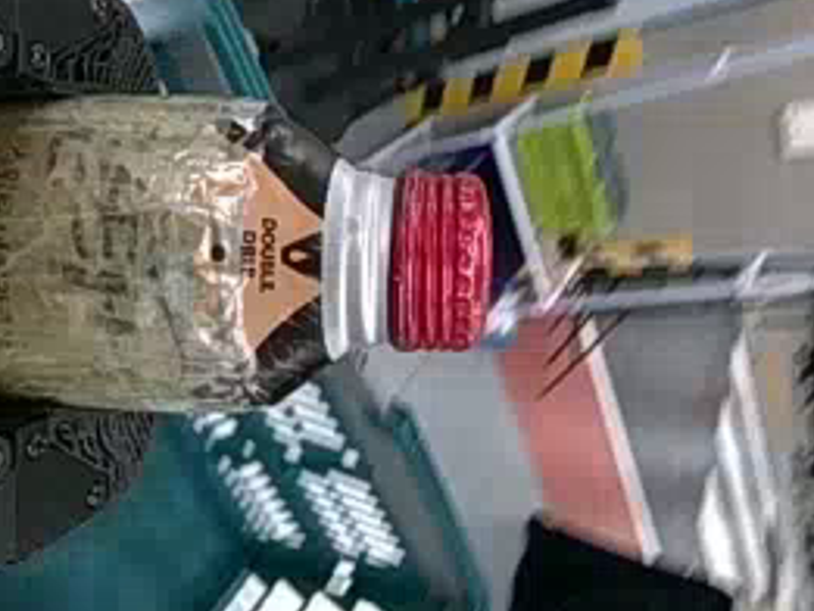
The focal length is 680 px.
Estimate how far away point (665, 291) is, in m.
2.363
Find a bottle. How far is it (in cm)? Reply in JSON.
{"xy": [126, 254], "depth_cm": 12.6}
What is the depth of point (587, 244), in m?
2.257
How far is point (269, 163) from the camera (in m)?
0.132
